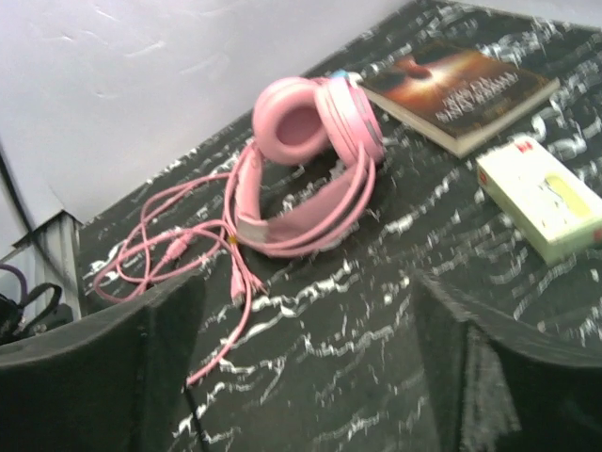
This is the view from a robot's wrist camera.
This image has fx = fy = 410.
If someone said the book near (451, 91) is to the right of the pink headphones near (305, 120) in this photo, would they be wrong?
=> No.
Using only one horizontal arrow key, which one, right or left, walks a crosshair from the book onto the pink headphones?
=> Left.
